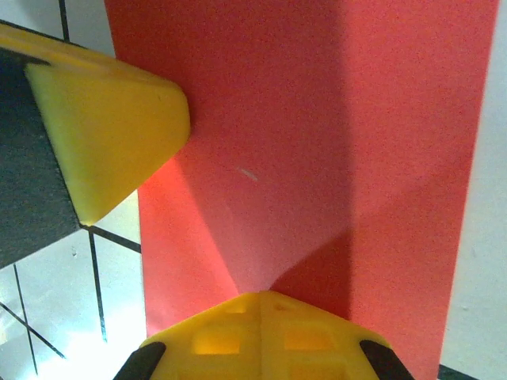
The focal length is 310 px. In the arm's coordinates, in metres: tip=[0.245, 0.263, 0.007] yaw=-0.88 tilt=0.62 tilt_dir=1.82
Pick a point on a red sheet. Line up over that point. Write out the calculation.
Red sheet: pixel (314, 188)
Spot straight below the gripper: (262, 306)
Offset right in the image: about 0.016 m
Offset up in the image: about 0.038 m
Image right, in the arm's axes = (cos(yaw), sin(yaw)) = (cos(-0.88), sin(-0.88)) = (0.637, -0.771)
Image up, in the arm's axes = (-sin(yaw), cos(yaw)) = (0.771, 0.637)
Move = offset right * image right + offset up * image up = 0.016 * (0.637, -0.771) + 0.038 * (0.771, 0.637) = (0.039, 0.012) m
Target = tip + move = (0.245, 0.263) + (0.039, 0.012) = (0.284, 0.275) m
Length of the move = sqrt(0.039^2 + 0.012^2) = 0.041 m
Lined up before moving (within 0.02 m)? 0.041 >= 0.02, so no
